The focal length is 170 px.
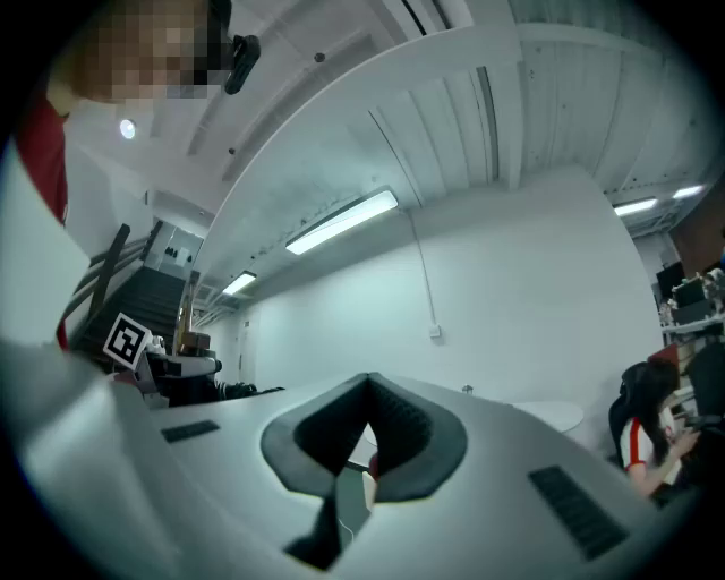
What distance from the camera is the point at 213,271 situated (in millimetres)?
2690

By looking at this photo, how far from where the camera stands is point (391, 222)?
6.151ft

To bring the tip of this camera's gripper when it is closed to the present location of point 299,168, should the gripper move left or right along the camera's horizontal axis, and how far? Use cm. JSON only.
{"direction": "left", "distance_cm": 56.9}

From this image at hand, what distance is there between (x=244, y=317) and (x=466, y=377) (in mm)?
4336

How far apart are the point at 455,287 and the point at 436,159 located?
1.113 m

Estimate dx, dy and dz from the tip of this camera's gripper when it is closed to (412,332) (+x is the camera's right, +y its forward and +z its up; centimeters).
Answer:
(39.4, 128.1, -32.9)

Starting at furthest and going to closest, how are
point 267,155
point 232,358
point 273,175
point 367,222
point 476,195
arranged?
point 232,358
point 367,222
point 476,195
point 273,175
point 267,155

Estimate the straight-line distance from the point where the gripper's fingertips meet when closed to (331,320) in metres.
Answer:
1.897

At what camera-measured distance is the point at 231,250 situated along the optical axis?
86.91 inches

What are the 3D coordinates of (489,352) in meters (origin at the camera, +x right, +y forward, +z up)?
(0.881, 1.026, -0.471)

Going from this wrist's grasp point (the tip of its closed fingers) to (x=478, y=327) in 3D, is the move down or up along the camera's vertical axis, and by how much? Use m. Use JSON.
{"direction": "down", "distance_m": 0.250}

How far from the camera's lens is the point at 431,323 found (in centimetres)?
132.7

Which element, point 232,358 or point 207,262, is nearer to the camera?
point 207,262

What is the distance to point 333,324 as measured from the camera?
1.888 meters

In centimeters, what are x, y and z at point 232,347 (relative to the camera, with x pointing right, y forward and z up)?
(-337.9, 352.8, -151.3)

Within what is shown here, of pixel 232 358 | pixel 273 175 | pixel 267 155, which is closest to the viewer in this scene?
pixel 267 155

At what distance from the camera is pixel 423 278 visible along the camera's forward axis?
4.865ft

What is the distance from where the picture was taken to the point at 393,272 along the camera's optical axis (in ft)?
5.461

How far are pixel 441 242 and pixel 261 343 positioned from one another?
126.52 inches

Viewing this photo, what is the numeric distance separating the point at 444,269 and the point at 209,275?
425.6cm

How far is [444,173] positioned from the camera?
133.8 cm

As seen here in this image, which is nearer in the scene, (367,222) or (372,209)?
(372,209)

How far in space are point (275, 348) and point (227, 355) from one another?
2.776m

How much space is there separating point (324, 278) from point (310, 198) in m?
1.009

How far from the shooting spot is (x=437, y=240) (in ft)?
4.945

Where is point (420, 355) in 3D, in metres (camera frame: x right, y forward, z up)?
(0.435, 1.293, -0.549)

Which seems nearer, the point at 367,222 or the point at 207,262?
the point at 367,222
